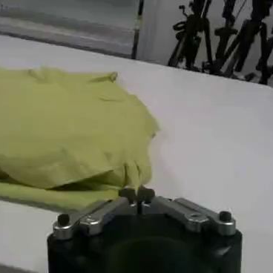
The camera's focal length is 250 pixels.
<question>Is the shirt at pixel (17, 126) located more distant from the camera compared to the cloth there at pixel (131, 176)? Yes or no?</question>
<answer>Yes.</answer>
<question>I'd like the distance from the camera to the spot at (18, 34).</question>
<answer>Approximately 112.8 centimetres.</answer>
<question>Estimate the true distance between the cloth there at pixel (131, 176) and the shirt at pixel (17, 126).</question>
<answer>Approximately 16.2 centimetres.</answer>
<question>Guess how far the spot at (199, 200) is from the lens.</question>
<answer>Approximately 25.7 centimetres.</answer>
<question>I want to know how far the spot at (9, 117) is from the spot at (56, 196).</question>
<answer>Approximately 15.9 centimetres.</answer>
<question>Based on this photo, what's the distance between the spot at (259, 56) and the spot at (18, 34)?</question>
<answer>Approximately 118.7 centimetres.</answer>
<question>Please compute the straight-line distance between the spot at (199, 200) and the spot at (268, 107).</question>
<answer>Approximately 37.1 centimetres.</answer>
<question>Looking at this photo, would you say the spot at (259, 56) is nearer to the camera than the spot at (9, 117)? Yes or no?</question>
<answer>No.</answer>
